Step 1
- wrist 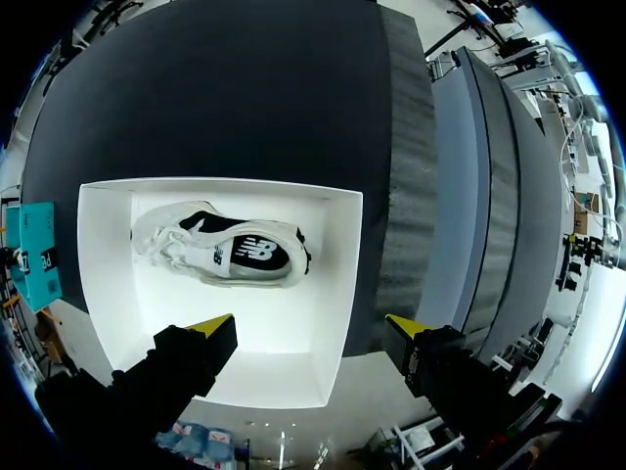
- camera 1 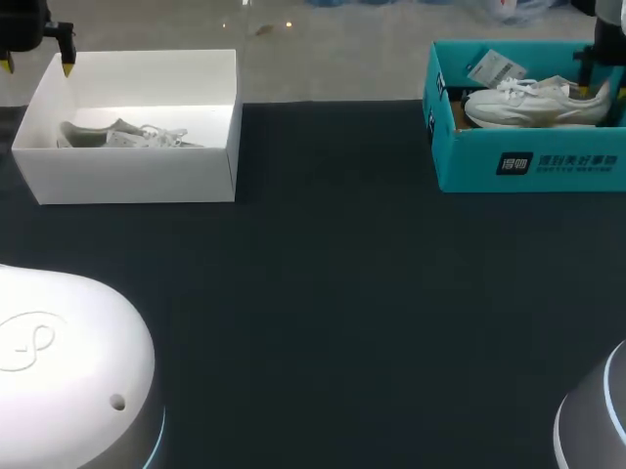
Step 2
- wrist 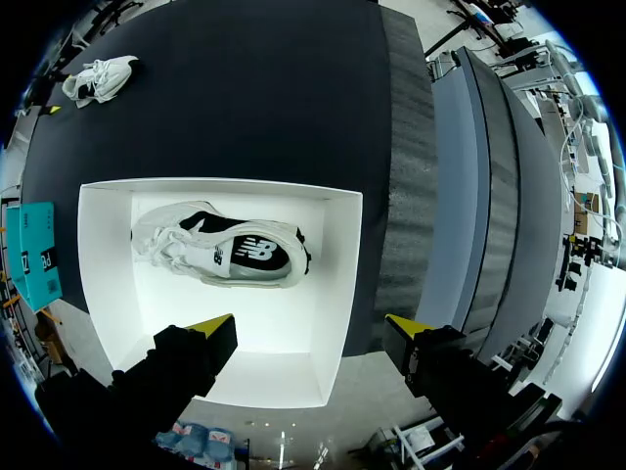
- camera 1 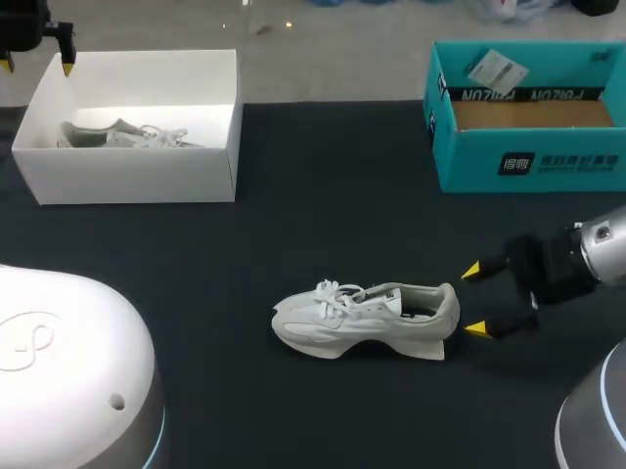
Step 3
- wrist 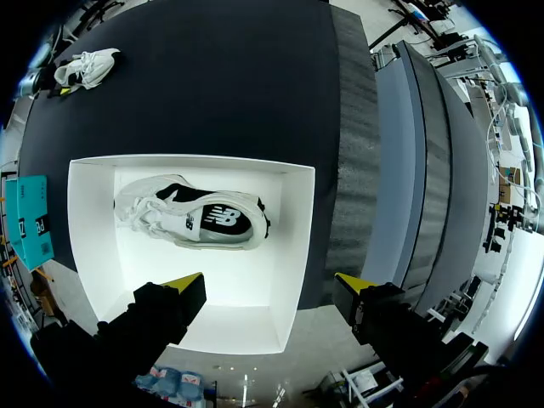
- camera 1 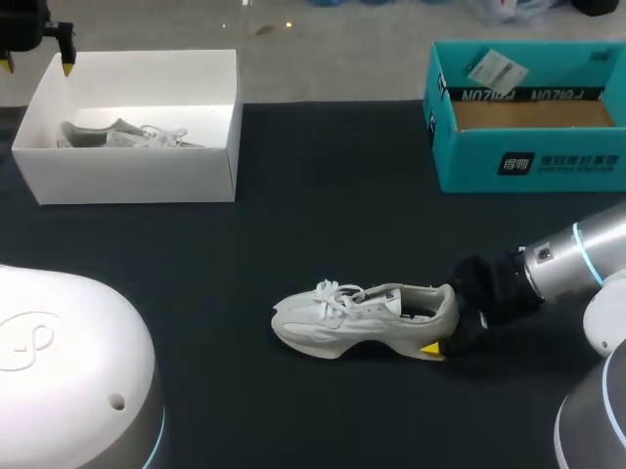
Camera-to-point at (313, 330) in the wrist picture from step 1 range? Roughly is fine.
35 cm.
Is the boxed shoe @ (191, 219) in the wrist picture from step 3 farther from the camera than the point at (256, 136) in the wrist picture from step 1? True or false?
False.
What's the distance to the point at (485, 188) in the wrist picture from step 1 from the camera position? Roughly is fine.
44 cm.
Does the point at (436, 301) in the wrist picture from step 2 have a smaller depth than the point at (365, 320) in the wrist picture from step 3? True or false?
False.
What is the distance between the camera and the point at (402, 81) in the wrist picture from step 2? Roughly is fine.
33 cm.
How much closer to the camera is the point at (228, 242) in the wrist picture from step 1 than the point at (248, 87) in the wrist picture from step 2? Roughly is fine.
5 cm.
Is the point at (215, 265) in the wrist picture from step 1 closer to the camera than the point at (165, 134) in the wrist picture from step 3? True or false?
True.
